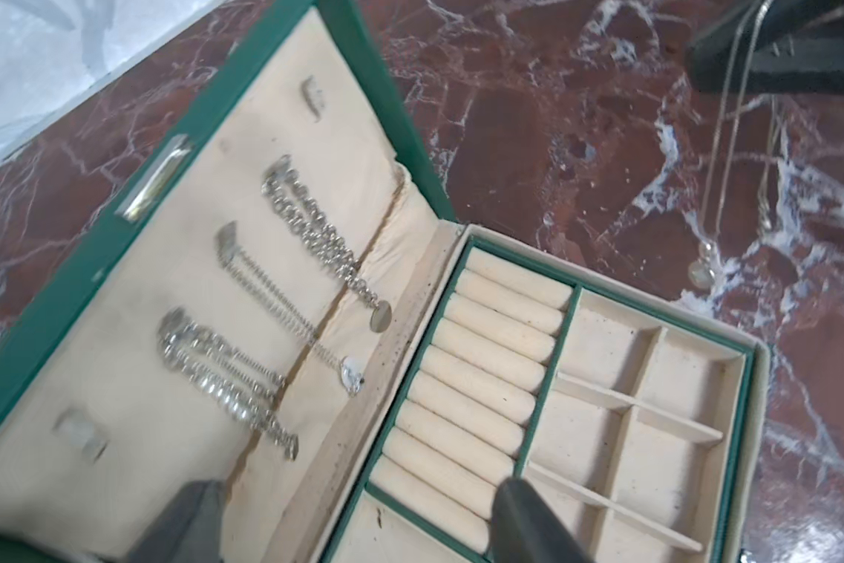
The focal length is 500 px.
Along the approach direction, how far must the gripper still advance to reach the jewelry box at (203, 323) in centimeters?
10.5 cm
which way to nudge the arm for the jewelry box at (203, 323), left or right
left
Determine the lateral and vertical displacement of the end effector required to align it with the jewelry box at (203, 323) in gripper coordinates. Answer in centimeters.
left by 6.1 cm, down by 3.9 cm
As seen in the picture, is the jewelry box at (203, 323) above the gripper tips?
yes
